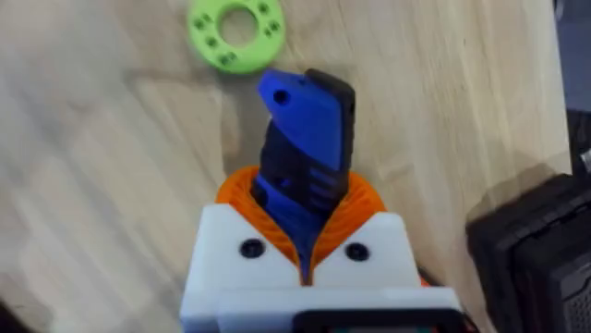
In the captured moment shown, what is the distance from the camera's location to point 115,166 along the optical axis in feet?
1.11

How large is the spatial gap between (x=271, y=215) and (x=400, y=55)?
280 mm

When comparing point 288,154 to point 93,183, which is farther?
point 93,183

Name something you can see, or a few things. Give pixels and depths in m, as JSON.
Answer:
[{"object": "screwdriver", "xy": [300, 147], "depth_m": 0.161}, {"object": "lime-green disc", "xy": [235, 33], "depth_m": 0.328}]

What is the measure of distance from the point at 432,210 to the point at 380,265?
1.128ft

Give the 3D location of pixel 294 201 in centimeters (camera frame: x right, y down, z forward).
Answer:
(-0.3, 2.0, 16.9)

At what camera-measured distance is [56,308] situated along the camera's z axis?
368mm

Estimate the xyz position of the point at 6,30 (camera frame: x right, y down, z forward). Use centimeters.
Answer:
(-25.2, -11.3, 29.0)

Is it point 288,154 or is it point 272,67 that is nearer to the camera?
point 288,154

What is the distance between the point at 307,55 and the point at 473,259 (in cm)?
37.3

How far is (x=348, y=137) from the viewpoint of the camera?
15.9cm

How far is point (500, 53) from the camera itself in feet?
1.32

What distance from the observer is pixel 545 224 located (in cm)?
41.2

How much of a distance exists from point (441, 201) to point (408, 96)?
151 mm

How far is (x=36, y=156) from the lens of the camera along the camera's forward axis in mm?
320

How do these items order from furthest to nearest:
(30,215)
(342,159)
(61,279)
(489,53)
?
(489,53), (61,279), (30,215), (342,159)

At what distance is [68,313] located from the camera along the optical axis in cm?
37.3

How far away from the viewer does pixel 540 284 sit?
14.69 inches
